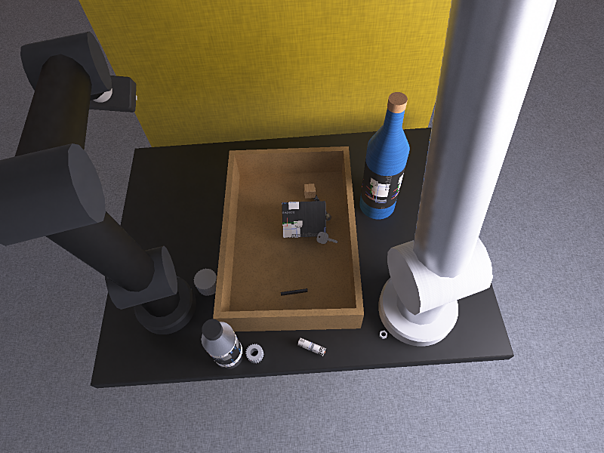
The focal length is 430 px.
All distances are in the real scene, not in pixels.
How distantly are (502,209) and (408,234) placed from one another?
106.2 centimetres

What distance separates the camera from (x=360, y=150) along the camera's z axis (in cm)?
102.6

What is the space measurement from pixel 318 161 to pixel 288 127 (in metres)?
0.264

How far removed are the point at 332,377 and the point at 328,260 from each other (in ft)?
2.396

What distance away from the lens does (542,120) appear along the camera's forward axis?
6.626 feet

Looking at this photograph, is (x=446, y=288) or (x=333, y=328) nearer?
(x=446, y=288)

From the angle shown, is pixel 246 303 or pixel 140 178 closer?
pixel 246 303

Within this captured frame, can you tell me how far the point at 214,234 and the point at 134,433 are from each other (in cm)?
87.6

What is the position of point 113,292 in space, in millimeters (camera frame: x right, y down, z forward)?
(-295, 103, 674)

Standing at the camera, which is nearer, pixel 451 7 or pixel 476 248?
pixel 451 7

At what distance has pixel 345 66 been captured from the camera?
102.0 cm

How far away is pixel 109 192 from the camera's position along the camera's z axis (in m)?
1.898

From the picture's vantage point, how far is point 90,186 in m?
0.450

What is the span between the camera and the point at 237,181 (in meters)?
0.963

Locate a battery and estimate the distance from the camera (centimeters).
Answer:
(311, 346), 77.4 centimeters

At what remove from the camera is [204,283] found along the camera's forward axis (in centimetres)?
82.8

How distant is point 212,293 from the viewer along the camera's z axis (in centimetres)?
84.5

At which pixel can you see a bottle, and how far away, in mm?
(222, 343), 677 mm

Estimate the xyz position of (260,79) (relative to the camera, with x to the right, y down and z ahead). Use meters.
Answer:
(-0.099, -0.353, 1.037)

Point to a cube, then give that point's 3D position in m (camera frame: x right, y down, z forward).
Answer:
[309, 191], at (0.017, -0.075, 0.922)

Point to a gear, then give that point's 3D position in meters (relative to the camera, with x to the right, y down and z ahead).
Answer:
(252,349), at (-0.089, 0.222, 0.777)
